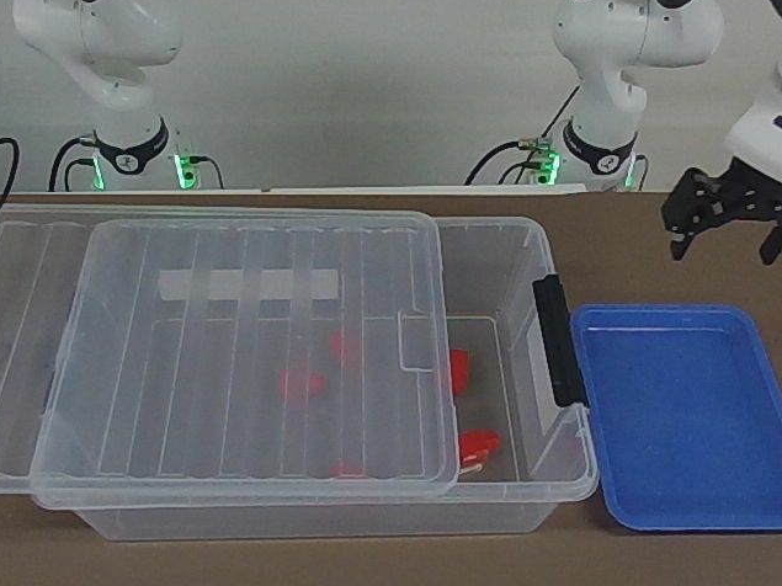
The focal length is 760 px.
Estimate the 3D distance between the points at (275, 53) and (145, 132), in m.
0.594
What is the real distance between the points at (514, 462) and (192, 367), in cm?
42.2
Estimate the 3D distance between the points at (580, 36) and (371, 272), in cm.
52.6
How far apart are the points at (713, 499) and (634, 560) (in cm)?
13.7
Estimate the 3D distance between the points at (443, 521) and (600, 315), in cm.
38.3
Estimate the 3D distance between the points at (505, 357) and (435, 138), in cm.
104.0
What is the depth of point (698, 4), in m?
1.081
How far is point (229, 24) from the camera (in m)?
1.663
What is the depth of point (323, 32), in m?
1.693
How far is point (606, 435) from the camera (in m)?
0.977
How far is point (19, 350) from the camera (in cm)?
83.7
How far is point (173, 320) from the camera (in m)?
0.868
